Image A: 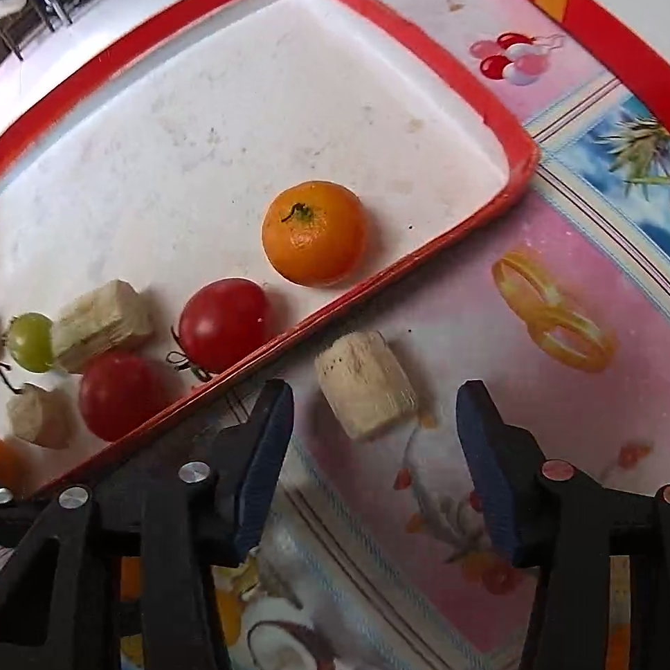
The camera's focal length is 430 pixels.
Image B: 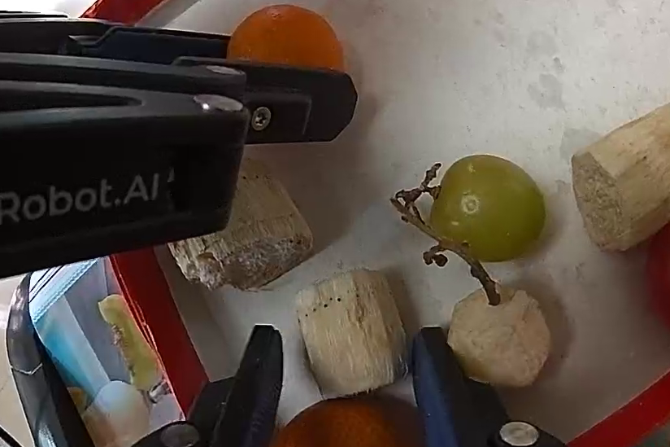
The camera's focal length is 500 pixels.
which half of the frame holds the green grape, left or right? right
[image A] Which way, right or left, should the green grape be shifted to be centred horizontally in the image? right
